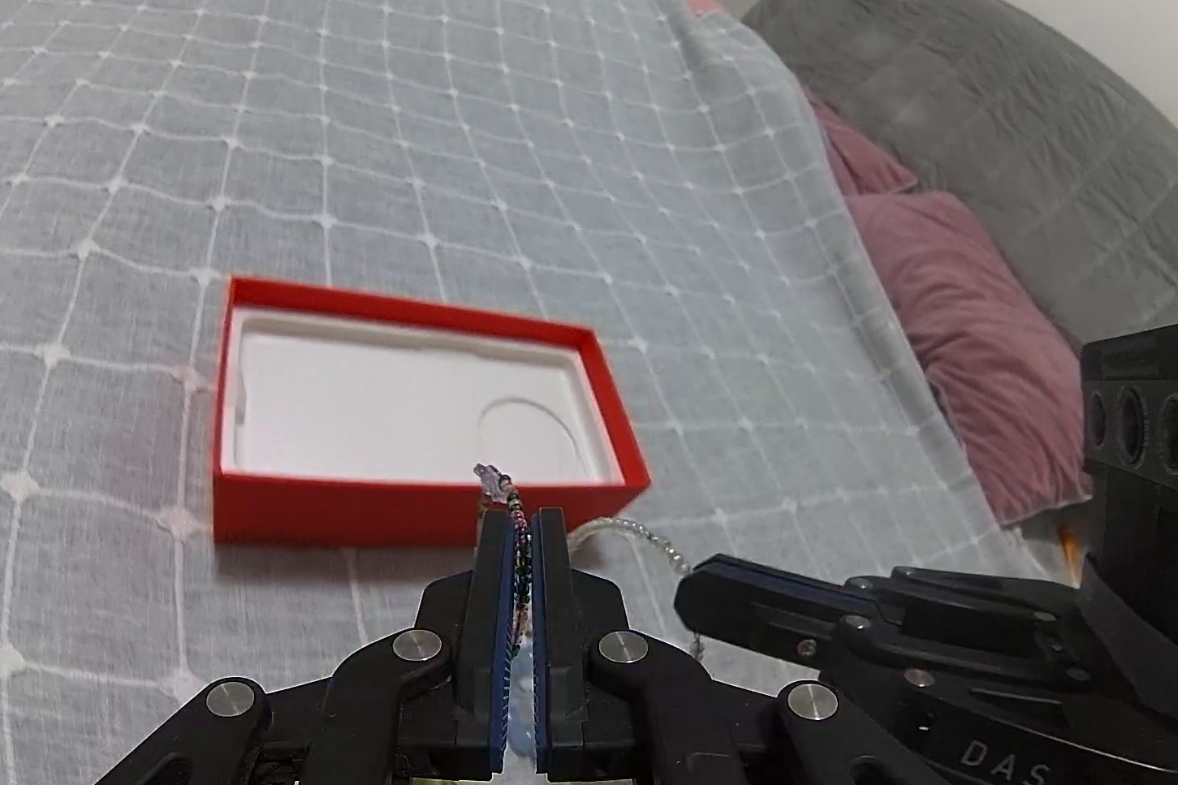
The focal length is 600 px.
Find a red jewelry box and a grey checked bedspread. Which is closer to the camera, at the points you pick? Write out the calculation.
Red jewelry box: pixel (357, 407), depth ≈ 23.7 cm
Grey checked bedspread: pixel (140, 89), depth ≈ 37.0 cm
Compare the depths: 23.7 < 37.0
Closer: red jewelry box
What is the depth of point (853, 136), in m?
1.045
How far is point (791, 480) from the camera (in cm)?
39.4
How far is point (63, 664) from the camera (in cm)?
14.0
